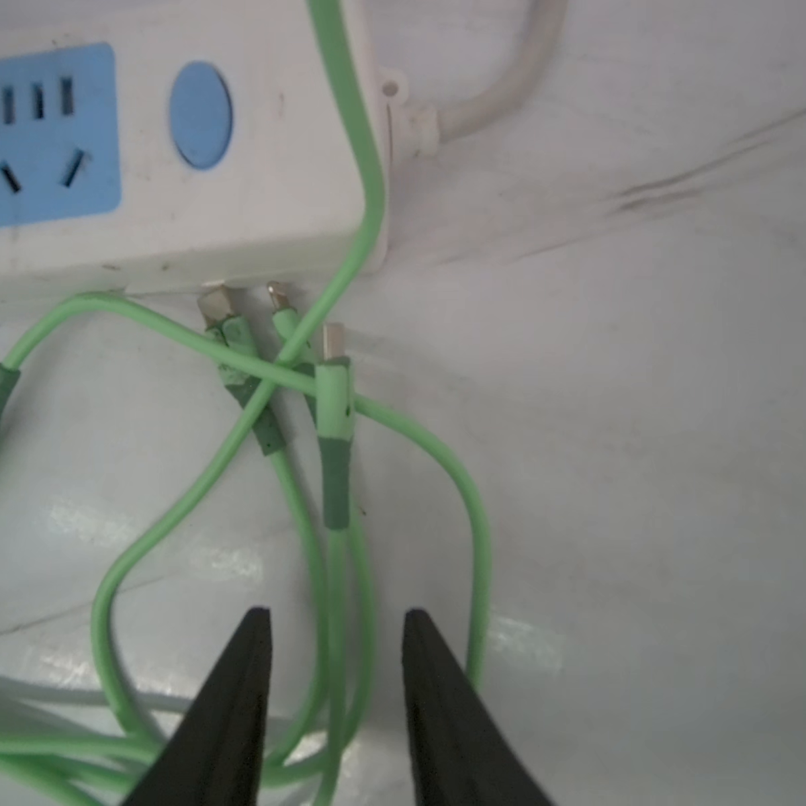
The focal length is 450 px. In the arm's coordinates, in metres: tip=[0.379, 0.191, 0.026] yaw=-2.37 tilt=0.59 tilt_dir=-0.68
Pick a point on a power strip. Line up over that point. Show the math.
Power strip: pixel (194, 173)
Going straight down, the gripper lands at: (343, 622)
Gap right in the image ≈ -0.028 m
Gap up in the image ≈ 0.087 m
Image right, in the arm's axes = (cos(yaw), sin(yaw)) = (cos(-2.37), sin(-2.37)) = (-0.717, -0.697)
Image up, in the arm's axes = (-sin(yaw), cos(yaw)) = (0.697, -0.717)
Move = gap right * image right + gap up * image up = -0.028 * (-0.717, -0.697) + 0.087 * (0.697, -0.717) = (0.081, -0.043) m
Goal = tip + move = (0.379, 0.191) + (0.081, -0.043) = (0.460, 0.148) m
Length of the move = sqrt(0.081^2 + (-0.043)^2) = 0.092 m
Lined up before the move (within 0.02 m)? 0.092 >= 0.02, so no
